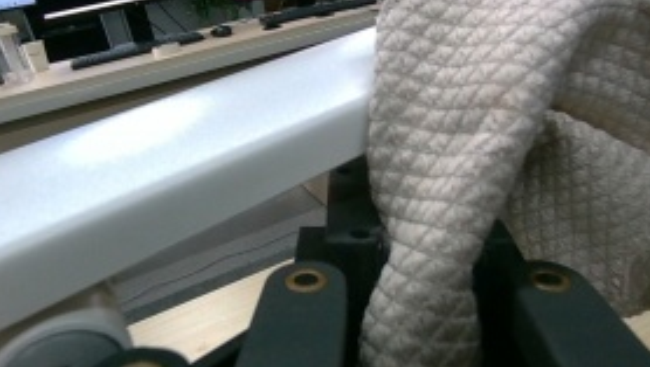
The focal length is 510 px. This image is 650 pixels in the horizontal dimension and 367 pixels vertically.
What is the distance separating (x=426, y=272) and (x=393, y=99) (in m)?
0.03

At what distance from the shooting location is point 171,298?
1767mm

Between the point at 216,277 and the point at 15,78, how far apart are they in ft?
2.94

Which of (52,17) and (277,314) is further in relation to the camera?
(52,17)

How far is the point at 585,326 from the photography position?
2.41 inches

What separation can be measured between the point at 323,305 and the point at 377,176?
0.03 m

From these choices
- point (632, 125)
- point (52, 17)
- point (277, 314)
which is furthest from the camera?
point (52, 17)

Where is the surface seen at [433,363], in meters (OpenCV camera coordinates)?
(0.015, 0.025, 0.071)

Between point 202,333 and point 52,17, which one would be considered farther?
point 52,17

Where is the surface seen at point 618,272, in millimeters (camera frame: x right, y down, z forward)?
(57, 17, 96)

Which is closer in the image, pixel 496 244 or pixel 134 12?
pixel 496 244

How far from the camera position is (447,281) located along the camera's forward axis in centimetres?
7.1

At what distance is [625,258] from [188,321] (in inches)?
19.73

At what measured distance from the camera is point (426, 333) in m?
0.07

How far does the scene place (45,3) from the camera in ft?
5.53

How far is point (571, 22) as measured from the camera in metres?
0.07

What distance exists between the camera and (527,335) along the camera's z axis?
6.5cm

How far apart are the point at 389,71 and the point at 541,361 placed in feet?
0.16

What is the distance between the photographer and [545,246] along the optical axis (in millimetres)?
98

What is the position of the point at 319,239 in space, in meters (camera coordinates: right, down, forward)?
(-0.001, 0.009, 0.085)

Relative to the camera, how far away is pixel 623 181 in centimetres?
9.0

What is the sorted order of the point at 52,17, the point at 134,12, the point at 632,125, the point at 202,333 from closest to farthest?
the point at 632,125 < the point at 202,333 < the point at 52,17 < the point at 134,12

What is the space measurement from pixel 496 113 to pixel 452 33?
0.02 metres
